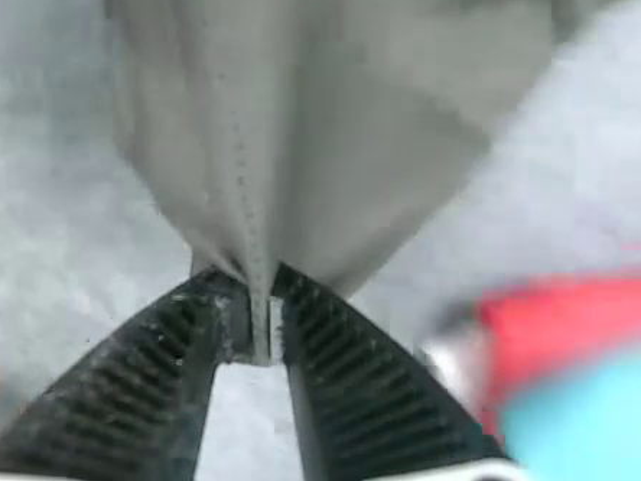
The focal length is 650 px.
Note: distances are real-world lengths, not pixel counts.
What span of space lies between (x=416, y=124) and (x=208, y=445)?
0.517 ft

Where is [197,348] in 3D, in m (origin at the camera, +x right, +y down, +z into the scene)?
(-0.020, 0.018, 0.109)

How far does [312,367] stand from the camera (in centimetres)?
10.9

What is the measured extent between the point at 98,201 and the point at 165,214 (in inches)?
0.93

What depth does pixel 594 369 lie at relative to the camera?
0.232m

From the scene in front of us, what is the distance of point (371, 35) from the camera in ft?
0.672

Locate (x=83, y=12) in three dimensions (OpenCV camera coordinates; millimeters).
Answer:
(-73, -70, 194)

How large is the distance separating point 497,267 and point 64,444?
20.3 cm

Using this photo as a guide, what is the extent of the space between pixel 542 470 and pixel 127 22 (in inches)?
7.32

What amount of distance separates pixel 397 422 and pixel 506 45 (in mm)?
154

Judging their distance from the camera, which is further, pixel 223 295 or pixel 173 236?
pixel 173 236

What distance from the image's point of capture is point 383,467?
0.089 meters

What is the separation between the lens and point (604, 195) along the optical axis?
0.831 feet

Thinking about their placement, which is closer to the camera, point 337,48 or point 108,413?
point 108,413

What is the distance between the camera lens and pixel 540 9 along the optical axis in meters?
0.208

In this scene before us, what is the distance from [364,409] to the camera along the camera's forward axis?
9.8 centimetres

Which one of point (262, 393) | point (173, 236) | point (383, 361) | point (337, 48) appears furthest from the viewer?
point (262, 393)

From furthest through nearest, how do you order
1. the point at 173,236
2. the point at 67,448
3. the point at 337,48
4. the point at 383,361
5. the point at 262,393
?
the point at 262,393 → the point at 173,236 → the point at 337,48 → the point at 383,361 → the point at 67,448

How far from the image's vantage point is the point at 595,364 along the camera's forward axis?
23.4cm

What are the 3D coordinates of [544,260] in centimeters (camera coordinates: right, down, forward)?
(8.8, 0.8, 26.2)

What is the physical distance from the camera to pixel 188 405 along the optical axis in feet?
0.331

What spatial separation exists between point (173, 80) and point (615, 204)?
0.172m

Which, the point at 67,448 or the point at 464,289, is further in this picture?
the point at 464,289
